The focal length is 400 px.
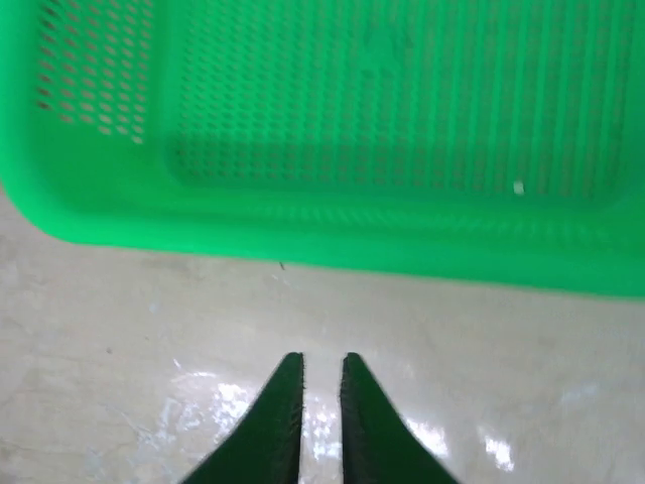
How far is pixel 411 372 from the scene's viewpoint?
0.245 m

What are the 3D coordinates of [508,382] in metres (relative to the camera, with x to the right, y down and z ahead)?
(0.111, 0.084, 0.232)

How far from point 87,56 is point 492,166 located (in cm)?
24.9

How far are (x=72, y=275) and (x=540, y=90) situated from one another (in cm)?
34.7

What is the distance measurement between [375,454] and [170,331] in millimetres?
259

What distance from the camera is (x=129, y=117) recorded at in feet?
0.859

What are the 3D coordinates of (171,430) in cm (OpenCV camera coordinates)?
(-10.7, 13.7, 28.3)

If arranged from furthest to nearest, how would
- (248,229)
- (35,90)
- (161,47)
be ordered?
1. (161,47)
2. (35,90)
3. (248,229)

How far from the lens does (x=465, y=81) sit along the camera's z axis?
236 millimetres

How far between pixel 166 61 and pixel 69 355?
0.234 metres

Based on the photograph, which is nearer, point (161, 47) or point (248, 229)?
point (248, 229)

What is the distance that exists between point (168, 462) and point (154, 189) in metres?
0.195

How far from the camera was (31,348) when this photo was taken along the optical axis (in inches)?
12.34

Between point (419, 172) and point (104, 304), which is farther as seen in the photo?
point (104, 304)

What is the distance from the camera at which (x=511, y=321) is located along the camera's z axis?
0.760 feet

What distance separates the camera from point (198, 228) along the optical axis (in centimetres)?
17.5

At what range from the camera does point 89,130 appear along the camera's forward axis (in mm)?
237

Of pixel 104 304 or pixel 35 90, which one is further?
pixel 104 304

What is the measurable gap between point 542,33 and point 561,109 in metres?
0.046

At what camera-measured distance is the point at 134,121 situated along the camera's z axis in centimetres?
26.6

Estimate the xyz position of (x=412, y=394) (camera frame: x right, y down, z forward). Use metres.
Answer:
(0.057, 0.096, 0.244)

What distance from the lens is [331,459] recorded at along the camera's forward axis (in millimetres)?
256

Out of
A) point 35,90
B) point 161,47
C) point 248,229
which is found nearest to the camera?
point 248,229
